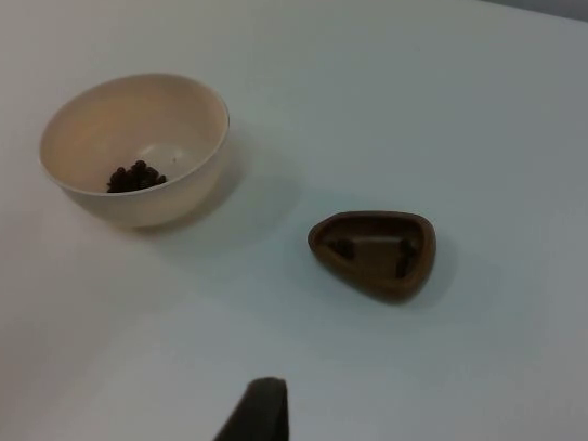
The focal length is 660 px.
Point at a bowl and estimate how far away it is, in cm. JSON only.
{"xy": [168, 121], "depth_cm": 57.9}
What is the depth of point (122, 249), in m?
0.528
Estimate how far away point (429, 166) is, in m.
0.566
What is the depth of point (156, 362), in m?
0.457
